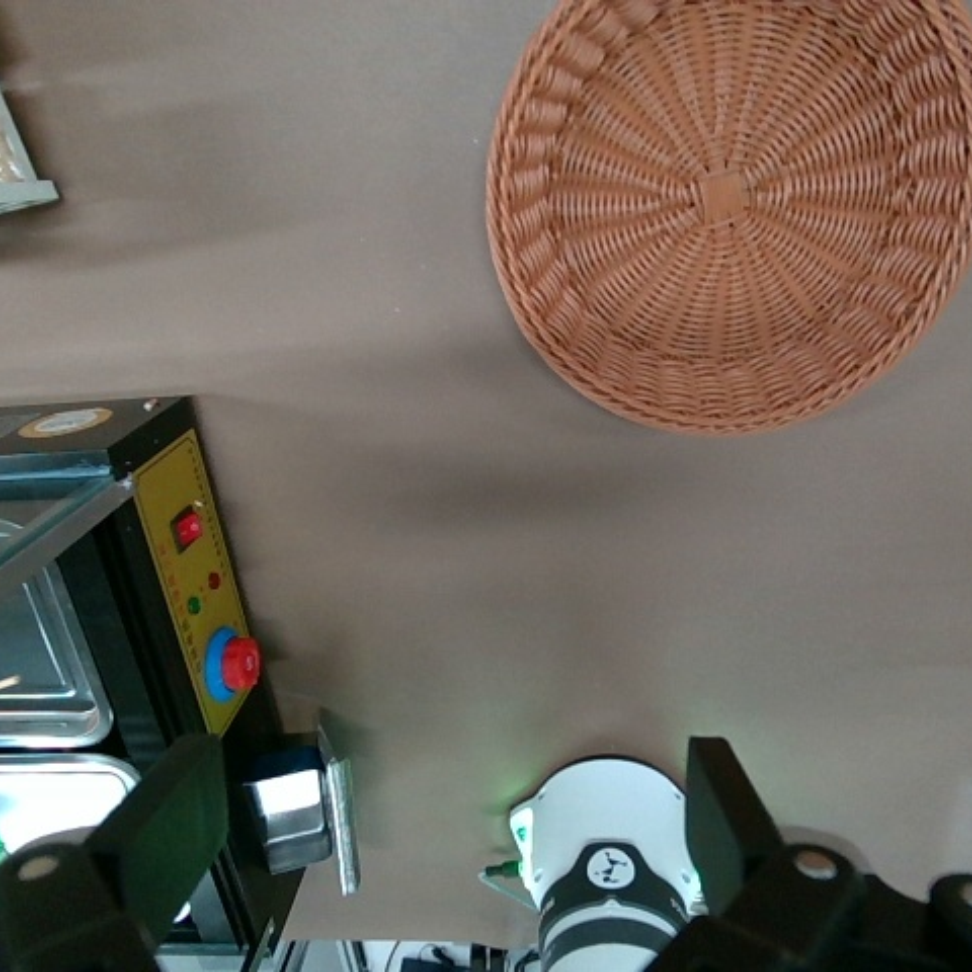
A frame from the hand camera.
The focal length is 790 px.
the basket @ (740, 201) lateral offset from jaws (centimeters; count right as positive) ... +15.4
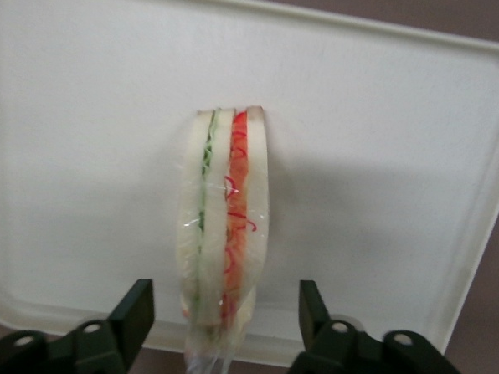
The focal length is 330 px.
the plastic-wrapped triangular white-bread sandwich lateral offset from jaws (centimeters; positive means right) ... -0.3
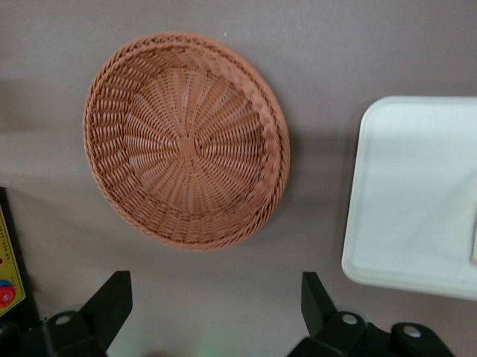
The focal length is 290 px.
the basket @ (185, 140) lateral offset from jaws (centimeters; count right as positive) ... -6.5
